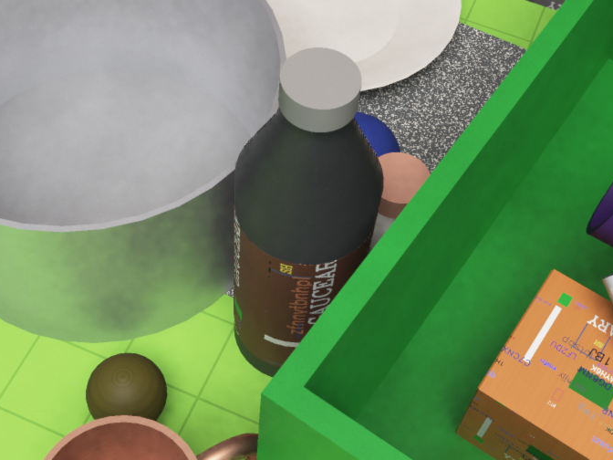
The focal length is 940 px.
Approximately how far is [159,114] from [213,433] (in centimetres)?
20.8

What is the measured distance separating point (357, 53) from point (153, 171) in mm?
160

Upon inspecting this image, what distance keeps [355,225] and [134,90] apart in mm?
259

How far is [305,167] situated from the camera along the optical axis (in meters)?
0.361

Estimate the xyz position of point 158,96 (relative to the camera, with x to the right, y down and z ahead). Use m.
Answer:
(-0.093, -0.084, 0.589)

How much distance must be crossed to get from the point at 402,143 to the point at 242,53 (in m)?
0.119

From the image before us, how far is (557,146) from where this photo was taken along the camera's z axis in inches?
23.25

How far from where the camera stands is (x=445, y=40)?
0.605 m

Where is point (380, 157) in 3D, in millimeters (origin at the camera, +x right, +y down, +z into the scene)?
(36, -35, 454)

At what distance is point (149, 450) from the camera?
1.371ft

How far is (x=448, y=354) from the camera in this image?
0.508 m

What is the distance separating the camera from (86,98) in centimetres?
58.4

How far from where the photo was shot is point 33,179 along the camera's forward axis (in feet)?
1.802

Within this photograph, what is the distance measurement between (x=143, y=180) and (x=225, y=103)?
0.244ft

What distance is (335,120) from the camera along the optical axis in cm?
34.2

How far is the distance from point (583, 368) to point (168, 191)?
0.839 ft

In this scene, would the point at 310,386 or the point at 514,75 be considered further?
the point at 514,75

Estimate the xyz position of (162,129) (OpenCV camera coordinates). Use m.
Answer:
(-0.088, -0.062, 0.575)

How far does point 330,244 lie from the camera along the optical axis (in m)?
0.384
